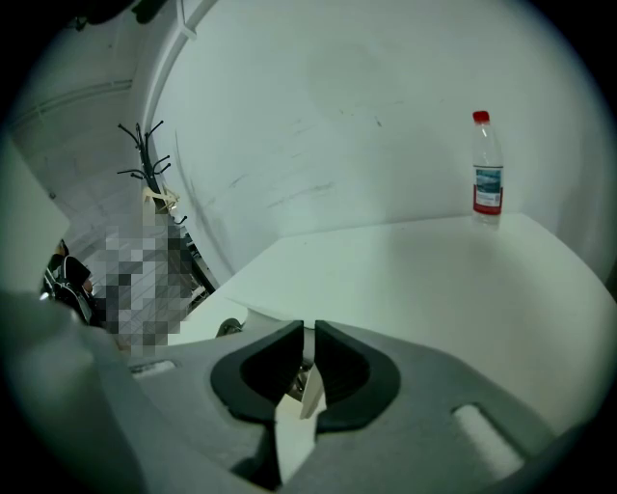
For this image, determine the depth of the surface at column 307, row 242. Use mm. 464 mm
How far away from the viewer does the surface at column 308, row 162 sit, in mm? 410 mm
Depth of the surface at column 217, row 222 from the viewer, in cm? 83.1 cm
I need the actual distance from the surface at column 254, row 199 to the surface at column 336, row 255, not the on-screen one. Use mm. 443 mm
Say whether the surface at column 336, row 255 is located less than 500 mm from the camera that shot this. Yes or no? yes
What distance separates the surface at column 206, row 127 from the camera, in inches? 20.0 in
